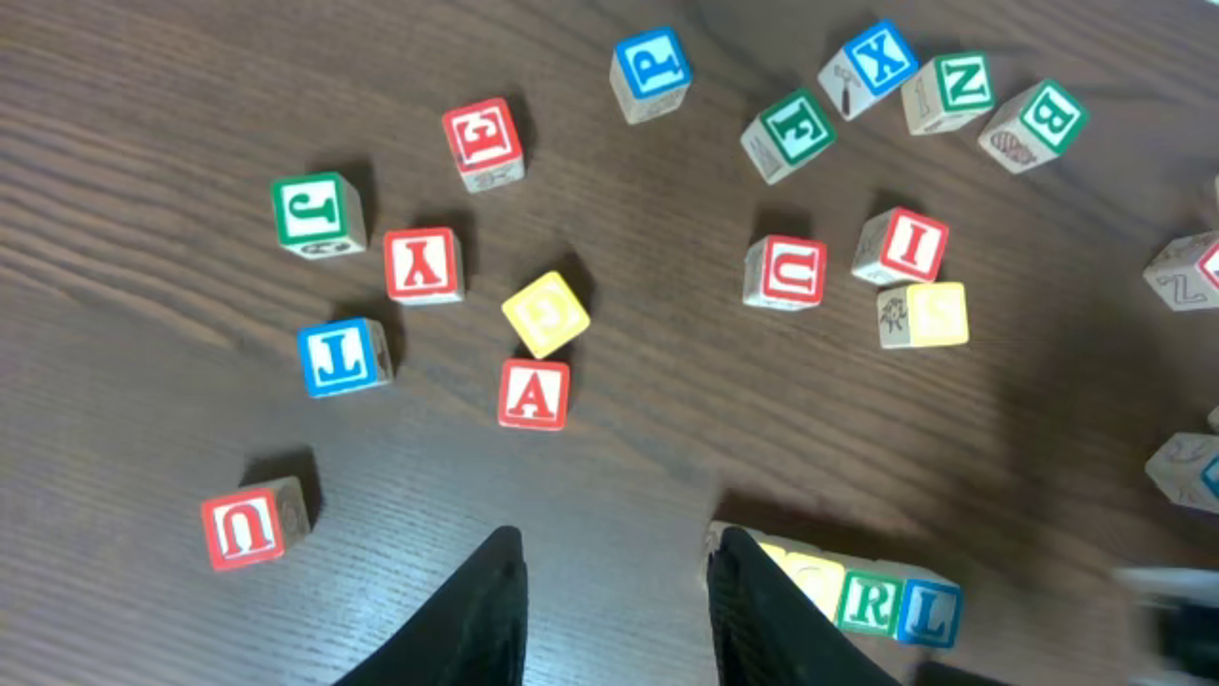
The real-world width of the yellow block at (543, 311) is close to 3.1 centimeters.
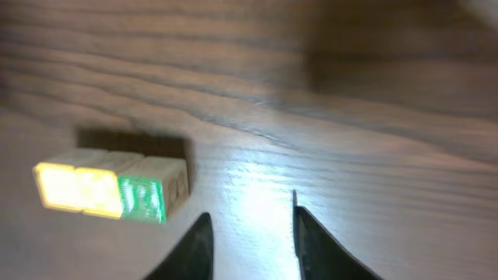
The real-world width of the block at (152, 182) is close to 4.0 centimeters.
